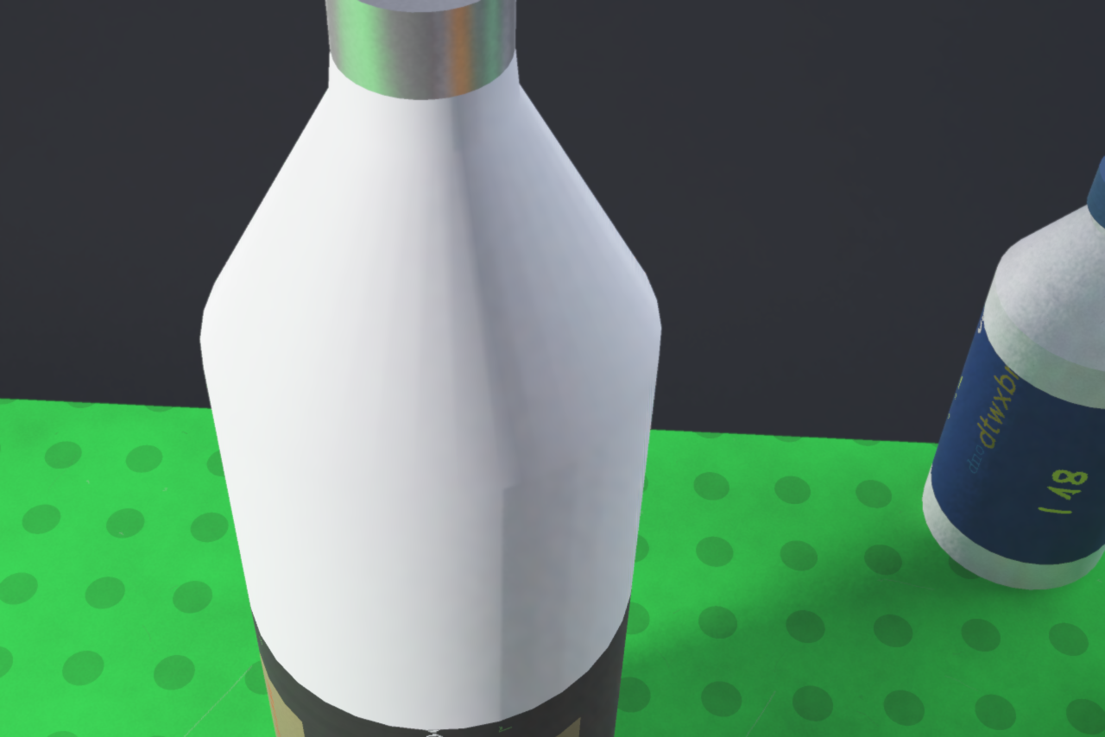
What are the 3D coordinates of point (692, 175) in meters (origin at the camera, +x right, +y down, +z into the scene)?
(0.168, -0.231, 1.810)

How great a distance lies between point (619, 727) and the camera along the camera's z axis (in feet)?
1.617

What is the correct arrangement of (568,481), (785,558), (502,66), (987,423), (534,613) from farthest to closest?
1. (785,558)
2. (987,423)
3. (534,613)
4. (568,481)
5. (502,66)

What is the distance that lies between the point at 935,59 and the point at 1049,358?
1.621 metres

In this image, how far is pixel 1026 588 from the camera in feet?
1.759

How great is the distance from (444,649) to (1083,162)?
5.653ft

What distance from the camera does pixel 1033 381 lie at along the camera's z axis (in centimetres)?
47.2

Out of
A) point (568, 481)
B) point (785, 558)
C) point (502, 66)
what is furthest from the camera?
point (785, 558)

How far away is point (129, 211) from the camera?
1.733m

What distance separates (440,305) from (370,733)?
0.115 m

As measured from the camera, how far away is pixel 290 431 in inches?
10.33

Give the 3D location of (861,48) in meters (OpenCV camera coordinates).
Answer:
(0.411, -0.425, 2.005)

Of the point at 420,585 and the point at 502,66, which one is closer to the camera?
the point at 502,66

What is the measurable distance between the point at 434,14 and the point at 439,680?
14.0 cm

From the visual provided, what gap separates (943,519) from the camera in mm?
541

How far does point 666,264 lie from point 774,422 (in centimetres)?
25.5

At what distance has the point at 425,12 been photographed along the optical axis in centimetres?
22.3

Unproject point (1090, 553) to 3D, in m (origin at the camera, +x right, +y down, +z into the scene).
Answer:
(0.189, 0.065, 0.528)

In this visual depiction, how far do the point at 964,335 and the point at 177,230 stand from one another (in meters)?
0.884

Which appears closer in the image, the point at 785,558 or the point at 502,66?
the point at 502,66

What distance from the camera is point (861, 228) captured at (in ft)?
5.750

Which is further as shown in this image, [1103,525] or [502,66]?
[1103,525]

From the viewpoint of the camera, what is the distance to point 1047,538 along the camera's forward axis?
51.4 centimetres
